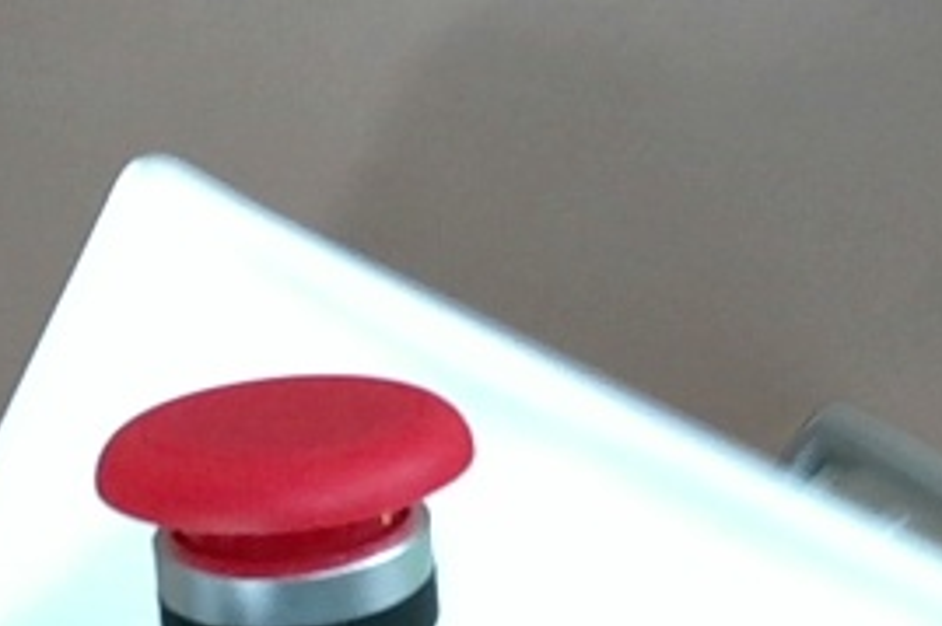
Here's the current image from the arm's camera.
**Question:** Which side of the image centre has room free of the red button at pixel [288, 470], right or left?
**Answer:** right

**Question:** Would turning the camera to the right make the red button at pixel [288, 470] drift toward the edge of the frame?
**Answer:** yes

